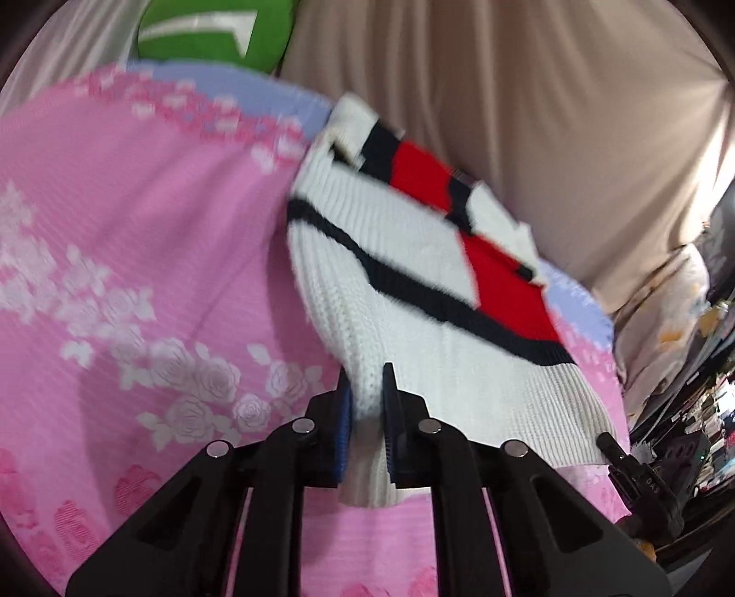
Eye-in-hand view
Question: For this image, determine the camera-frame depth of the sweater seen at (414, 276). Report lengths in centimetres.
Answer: About 24.7 centimetres.

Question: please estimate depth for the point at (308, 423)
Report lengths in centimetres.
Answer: Around 7.8 centimetres.

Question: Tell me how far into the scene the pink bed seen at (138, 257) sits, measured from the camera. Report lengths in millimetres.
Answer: Its depth is about 129 millimetres.

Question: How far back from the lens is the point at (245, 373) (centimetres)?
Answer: I'd say 13.4 centimetres.

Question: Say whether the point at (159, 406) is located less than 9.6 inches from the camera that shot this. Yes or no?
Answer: yes

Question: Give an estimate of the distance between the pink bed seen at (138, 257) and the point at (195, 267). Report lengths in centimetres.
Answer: Around 4.0 centimetres, point to point.

